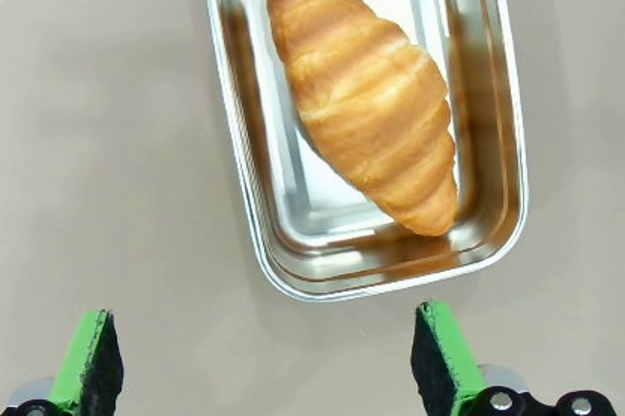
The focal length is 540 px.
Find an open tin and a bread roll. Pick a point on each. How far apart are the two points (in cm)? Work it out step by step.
Open tin: pixel (498, 14), depth ~ 24.5 cm
Bread roll: pixel (362, 104), depth ~ 25.0 cm
Gap across the image ~ 8.1 cm
Depth gap = 25.0 - 24.5 = 0.5 cm
Straight-line distance = sqrt(gap across the image**2 + depth gap**2) = sqrt(8.1**2 + 0.5**2) = 8.1 cm
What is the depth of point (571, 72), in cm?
28.7
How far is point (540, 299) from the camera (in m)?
0.314
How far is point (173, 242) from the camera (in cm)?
29.5
